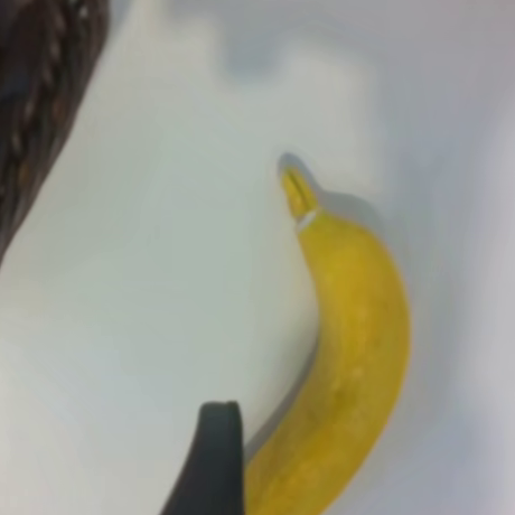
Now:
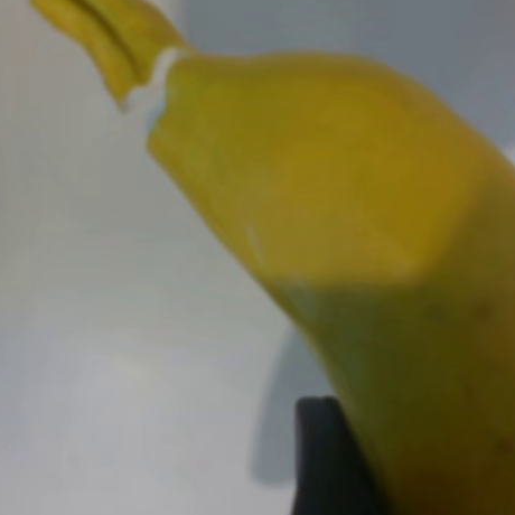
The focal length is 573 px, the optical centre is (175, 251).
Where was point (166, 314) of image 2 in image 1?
[187, 358]
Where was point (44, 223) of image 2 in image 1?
[121, 281]
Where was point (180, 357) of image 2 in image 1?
[190, 390]
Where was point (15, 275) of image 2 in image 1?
[92, 313]
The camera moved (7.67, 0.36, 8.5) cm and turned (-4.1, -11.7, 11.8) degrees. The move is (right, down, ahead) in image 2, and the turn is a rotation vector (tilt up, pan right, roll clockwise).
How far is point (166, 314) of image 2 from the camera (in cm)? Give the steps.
In image 1: (187, 358)
Lens distortion: small
Corrected for the turn = (187, 358) rotated by (4.1, 11.7, -11.8) degrees = (323, 302)
Disparity in x = 323 - 166 = 157 px
Pixels from centre = 323 - 175 = 148 px
Depth = (focal length * move right - pixels from centre * move ahead) / disparity = (573 * 7.67 - 148 * 8.5) / 157 = (4394.91 - 1258) / 157 = 3136.91 / 157 = 20.0 cm
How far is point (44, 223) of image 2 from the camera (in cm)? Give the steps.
In image 1: (121, 281)
Lens distortion: small
Corrected for the turn = (121, 281) rotated by (4.1, 11.7, -11.8) degrees = (241, 238)
Disparity in x = 241 - 44 = 197 px
Pixels from centre = 241 - 175 = 66 px
Depth = (focal length * move right - pixels from centre * move ahead) / disparity = (573 * 7.67 - 66 * 8.5) / 197 = (4394.91 - 561) / 197 = 3833.91 / 197 = 19.5 cm
